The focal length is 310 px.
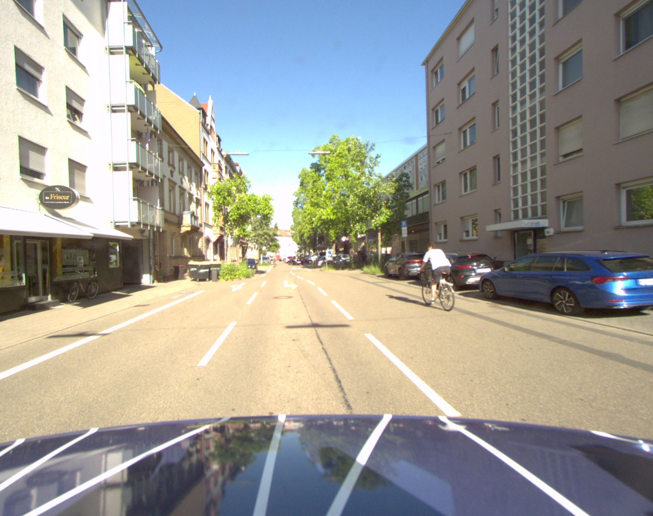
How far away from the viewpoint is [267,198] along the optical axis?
73.1 feet

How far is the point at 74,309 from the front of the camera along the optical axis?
9.87 m

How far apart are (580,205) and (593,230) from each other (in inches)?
56.6

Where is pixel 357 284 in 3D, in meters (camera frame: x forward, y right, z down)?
(17.39, 1.54, 1.46)

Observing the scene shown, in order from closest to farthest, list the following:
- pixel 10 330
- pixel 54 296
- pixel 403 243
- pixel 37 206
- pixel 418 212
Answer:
1. pixel 10 330
2. pixel 37 206
3. pixel 54 296
4. pixel 418 212
5. pixel 403 243

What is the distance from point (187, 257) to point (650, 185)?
2527 cm

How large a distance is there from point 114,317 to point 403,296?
10.3 metres

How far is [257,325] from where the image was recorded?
750cm

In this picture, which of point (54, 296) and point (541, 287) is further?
point (54, 296)

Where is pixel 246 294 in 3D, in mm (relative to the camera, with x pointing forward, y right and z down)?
(13613, -3658, 1639)

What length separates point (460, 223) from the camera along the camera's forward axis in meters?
20.8

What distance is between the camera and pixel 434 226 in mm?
24280

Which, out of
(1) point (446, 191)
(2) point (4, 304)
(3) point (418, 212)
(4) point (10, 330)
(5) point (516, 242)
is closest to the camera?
(4) point (10, 330)

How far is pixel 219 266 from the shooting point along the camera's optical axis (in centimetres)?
2144

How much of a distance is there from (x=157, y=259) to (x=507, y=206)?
19.6m

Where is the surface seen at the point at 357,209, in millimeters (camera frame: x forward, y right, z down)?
(25231, 2218, -3833)

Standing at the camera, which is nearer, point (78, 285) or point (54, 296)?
point (54, 296)

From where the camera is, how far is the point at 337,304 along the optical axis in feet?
35.6

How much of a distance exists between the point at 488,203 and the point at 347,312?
12704 mm

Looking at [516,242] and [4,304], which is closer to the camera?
[4,304]

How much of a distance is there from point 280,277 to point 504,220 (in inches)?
563

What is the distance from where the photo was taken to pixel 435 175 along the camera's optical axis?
2387 cm

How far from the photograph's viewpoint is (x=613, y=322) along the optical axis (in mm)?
8035
